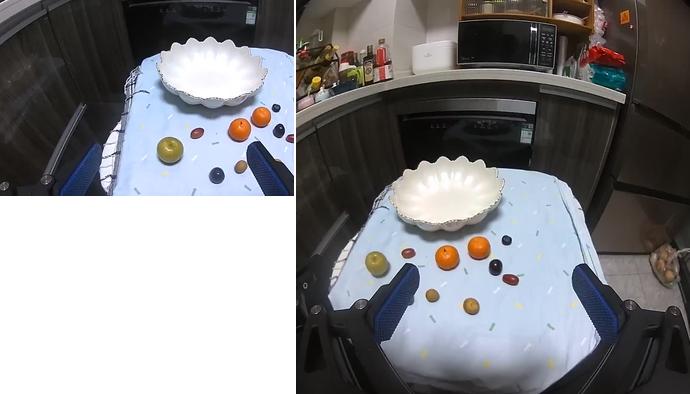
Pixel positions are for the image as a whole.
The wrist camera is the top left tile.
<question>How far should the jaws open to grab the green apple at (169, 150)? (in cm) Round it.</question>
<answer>The green apple at (169, 150) is approximately 5cm in width.</answer>
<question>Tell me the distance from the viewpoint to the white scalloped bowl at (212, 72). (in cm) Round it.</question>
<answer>The z-distance from the camera to the white scalloped bowl at (212, 72) is 50cm.</answer>
